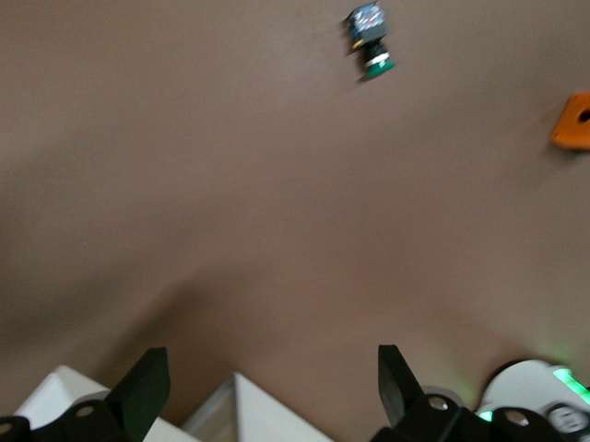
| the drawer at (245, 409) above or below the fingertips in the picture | Below. |
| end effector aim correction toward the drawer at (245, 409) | 5 cm left, 21 cm down. |
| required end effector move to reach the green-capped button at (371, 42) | 11 cm right, 25 cm up, 30 cm forward. |
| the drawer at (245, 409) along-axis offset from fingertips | 27 cm. |
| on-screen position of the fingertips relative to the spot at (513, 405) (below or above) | Above. |
